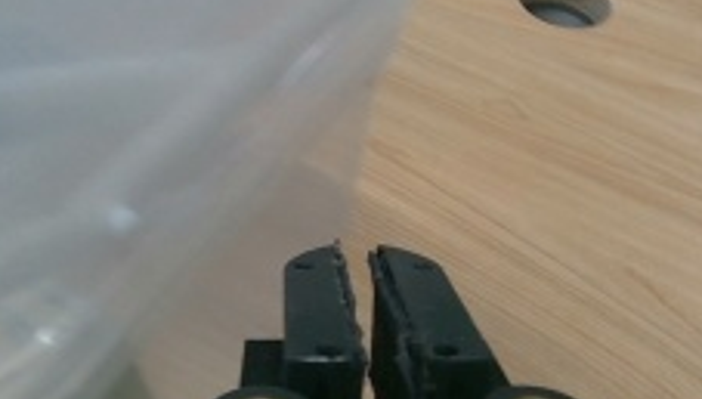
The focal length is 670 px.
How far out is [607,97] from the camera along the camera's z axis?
13.17 inches

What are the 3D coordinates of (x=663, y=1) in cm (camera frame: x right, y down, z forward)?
(17.0, -10.7, 39.2)

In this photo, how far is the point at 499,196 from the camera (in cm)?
28.6

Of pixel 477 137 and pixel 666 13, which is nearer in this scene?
pixel 477 137

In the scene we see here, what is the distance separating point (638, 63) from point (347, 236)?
0.187 metres

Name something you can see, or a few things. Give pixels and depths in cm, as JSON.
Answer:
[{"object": "table", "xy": [694, 227], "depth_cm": 28.4}]

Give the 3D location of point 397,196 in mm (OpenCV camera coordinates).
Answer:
(18, -1, 281)

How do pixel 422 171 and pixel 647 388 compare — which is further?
pixel 422 171

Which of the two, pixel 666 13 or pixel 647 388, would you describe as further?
pixel 666 13

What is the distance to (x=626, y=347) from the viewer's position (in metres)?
0.243

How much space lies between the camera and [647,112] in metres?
0.329

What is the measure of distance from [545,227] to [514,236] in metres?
0.014

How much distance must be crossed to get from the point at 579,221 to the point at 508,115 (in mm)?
64

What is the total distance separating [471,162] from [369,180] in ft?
0.153

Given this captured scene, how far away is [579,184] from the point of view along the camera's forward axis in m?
0.295

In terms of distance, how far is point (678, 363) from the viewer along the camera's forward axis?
0.791ft

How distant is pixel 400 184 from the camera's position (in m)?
0.286

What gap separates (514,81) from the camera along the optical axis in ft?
1.103
